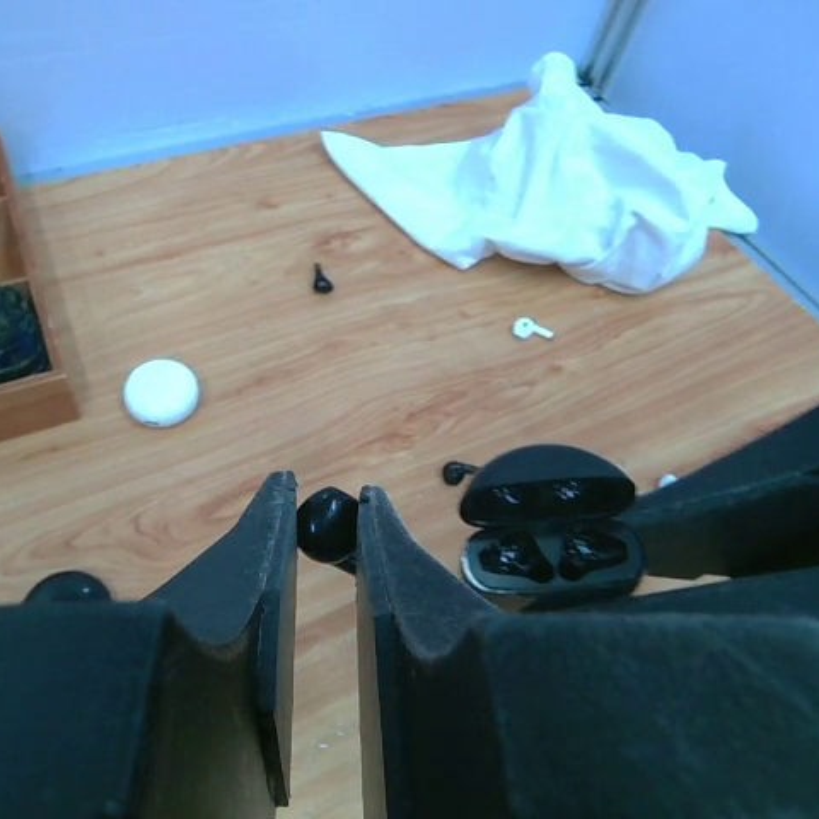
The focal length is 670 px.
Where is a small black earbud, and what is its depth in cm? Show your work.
Pixel: (326, 512)
Opposite edges: (326, 563), (328, 488)
Span in the image = sqrt((328 - 326)**2 + (563 - 488)**2) = 75 px
Actual span ~ 1.7 cm
Distance = focal length * actual span / span in the image = 670 * 1.7 / 75 = 15.2 cm
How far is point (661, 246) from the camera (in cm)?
51.4
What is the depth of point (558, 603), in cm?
17.6
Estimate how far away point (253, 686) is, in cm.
6.3
